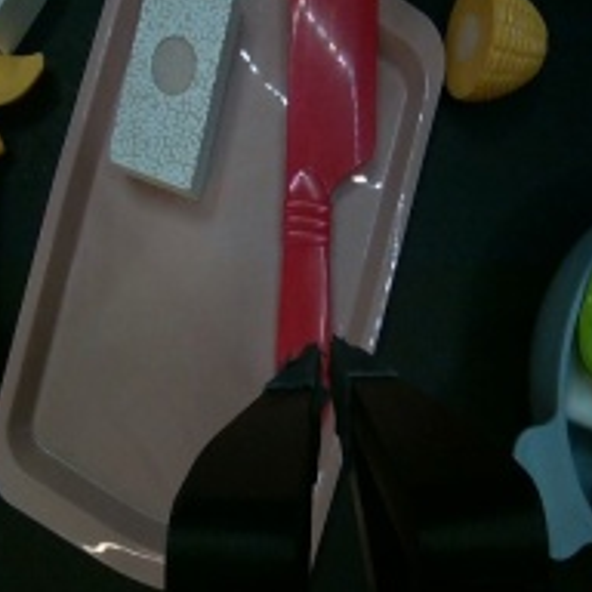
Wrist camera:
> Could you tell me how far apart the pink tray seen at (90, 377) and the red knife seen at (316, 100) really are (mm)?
Roughly 138 mm.
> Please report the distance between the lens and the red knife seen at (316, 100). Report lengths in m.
Maybe 0.214 m.
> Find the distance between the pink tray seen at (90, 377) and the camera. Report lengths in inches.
Roughly 8.7 in from the viewpoint.
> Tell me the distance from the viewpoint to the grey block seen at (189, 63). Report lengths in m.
Depth: 0.203 m.
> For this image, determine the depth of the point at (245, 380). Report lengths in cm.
The camera is 22.1 cm from the point at (245, 380).
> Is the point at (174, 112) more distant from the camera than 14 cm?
Yep
